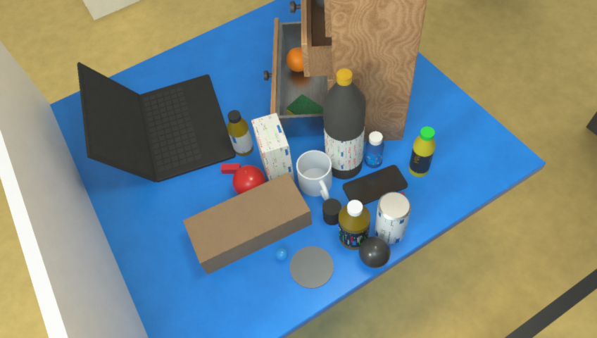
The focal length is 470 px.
The bottle at (239, 134) lies at roughly 1.120 meters from the camera.
The range from the camera to the surface at (398, 336) is 1.644 meters.
The depth of the coaster at (311, 267) is 1.019 meters.
The surface at (293, 16) is at a depth of 1.471 meters.
Seen from the camera, the ball at (281, 253) lies at a depth of 1.016 meters.
The surface at (81, 248) appears at a camera distance of 0.850 meters.
The surface at (135, 261) lies at roughly 1.063 meters from the camera.
Comparing the surface at (186, 101) and the surface at (51, 99), the more distant object is the surface at (51, 99).
